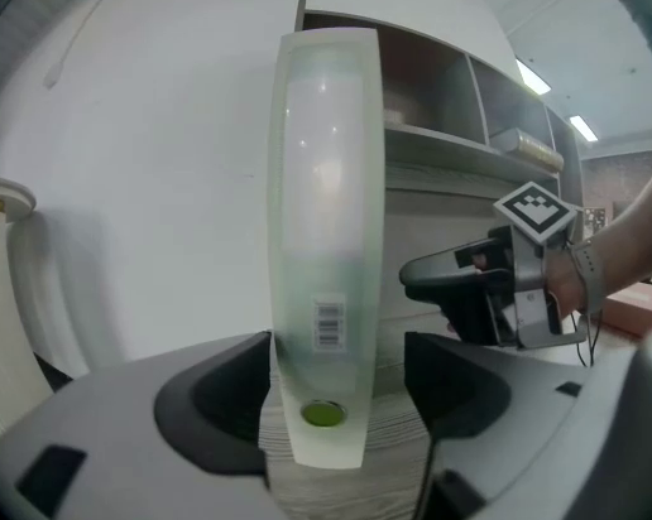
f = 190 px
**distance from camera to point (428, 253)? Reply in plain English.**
The estimated depth of point (428, 253) from the camera is 38.6 cm.

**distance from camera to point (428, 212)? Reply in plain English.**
The estimated depth of point (428, 212) from the camera is 36.5 cm.

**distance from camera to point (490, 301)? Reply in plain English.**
The estimated depth of point (490, 301) from the camera is 13.7 cm.

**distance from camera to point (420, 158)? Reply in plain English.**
The estimated depth of point (420, 158) from the camera is 29.3 cm.

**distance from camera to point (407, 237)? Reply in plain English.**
The estimated depth of point (407, 237) from the camera is 37.2 cm.

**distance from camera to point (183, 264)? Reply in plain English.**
The estimated depth of point (183, 264) from the camera is 33.4 cm.

